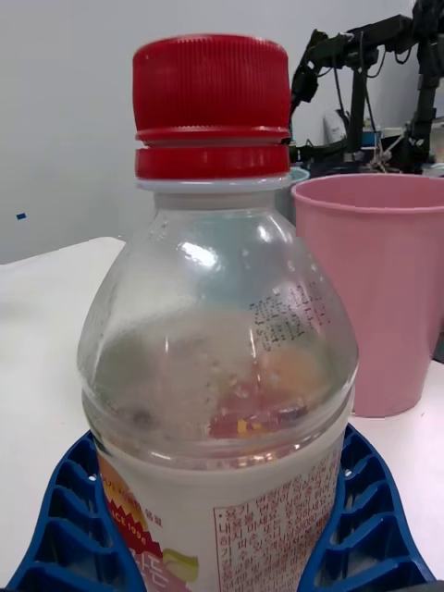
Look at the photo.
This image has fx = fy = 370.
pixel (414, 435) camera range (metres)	0.4
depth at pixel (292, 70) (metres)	2.0
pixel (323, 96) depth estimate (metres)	2.2
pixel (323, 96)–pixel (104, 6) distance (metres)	1.4
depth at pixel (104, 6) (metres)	1.3
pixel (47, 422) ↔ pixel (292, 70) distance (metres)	2.2
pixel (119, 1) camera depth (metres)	1.3
